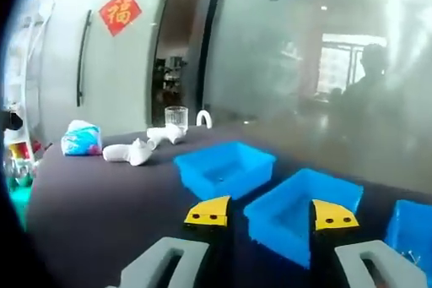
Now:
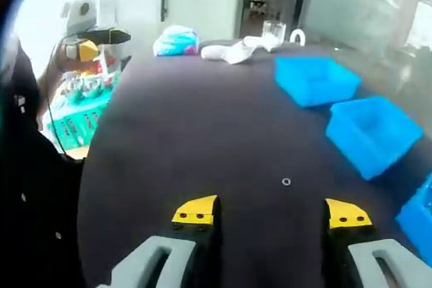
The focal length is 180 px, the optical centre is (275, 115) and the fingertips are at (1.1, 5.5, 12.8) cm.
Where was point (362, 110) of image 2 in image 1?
[285, 196]
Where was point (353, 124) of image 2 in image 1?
[280, 223]
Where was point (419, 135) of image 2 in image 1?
[362, 192]
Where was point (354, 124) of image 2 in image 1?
[281, 222]
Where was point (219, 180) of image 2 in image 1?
out of view
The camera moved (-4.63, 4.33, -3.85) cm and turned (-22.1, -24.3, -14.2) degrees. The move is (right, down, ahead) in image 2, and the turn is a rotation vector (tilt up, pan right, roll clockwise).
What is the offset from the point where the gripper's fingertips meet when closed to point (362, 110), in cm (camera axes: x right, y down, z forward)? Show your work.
Same point in image 1: (285, 196)
Lens distortion: too large to triangulate
Depth by eye ~ 29.4 cm
Right of the camera ~ 15.5 cm
Down from the camera ~ -1.0 cm
From the fingertips = (right, down, depth) - fingertips = (15.5, -1.0, 29.4) - (1.1, 5.5, 12.8) = (14.4, -6.5, 16.6) cm
Between the fingers? no
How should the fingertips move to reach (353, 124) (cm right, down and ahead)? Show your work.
Same point in image 1: (280, 223)
Lens distortion: too large to triangulate
Depth by eye ~ 22.4 cm
Right of the camera ~ 10.5 cm
Down from the camera ~ 1.2 cm
From the fingertips = (right, down, depth) - fingertips = (10.5, 1.2, 22.4) - (1.1, 5.5, 12.8) = (9.4, -4.3, 9.6) cm
Between the fingers? no
